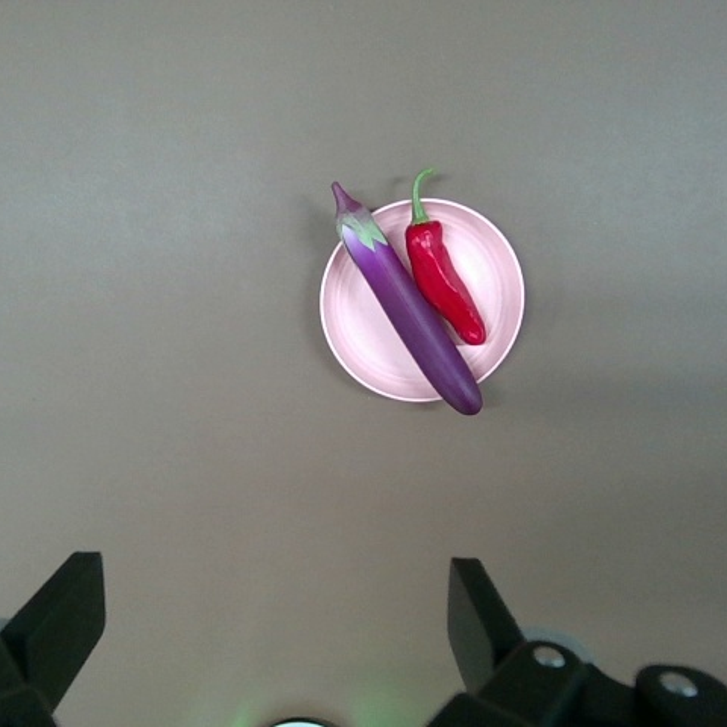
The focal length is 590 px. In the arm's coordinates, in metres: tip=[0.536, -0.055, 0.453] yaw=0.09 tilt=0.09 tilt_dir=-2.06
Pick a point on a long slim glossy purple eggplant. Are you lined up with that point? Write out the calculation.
Long slim glossy purple eggplant: pixel (418, 324)
Spot straight below the gripper: (326, 357)
Offset right in the image ≈ 0.090 m
Offset up in the image ≈ 0.038 m
Image right, in the arm's axes = (cos(yaw), sin(yaw)) = (cos(0.09), sin(0.09)) = (0.996, 0.090)
Image up, in the arm's axes = (-sin(yaw), cos(yaw)) = (-0.090, 0.996)
Move = offset right · image right + offset up · image up = 0.090 · (0.996, 0.090) + 0.038 · (-0.090, 0.996) = (0.086, 0.046) m
New position = tip + move = (0.536, -0.055) + (0.086, 0.046) = (0.622, -0.009) m
Length of the move = √(0.086² + 0.046²) = 0.098 m
Lined up (within 0.02 m)? 0.098 ≥ 0.02, so no
